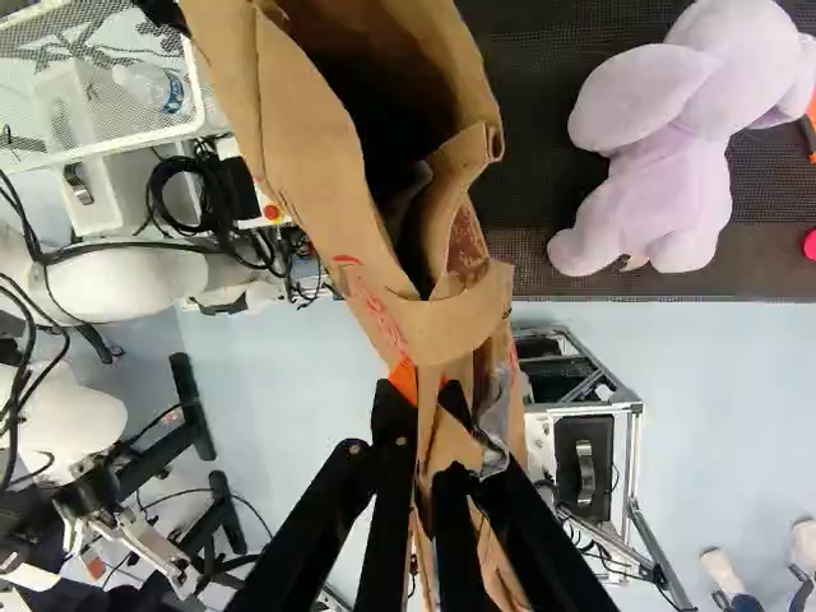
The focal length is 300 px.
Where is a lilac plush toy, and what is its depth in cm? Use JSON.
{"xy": [661, 109], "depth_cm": 27.3}
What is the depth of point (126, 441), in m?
1.654
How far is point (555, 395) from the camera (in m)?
0.816
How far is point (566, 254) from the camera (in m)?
0.430
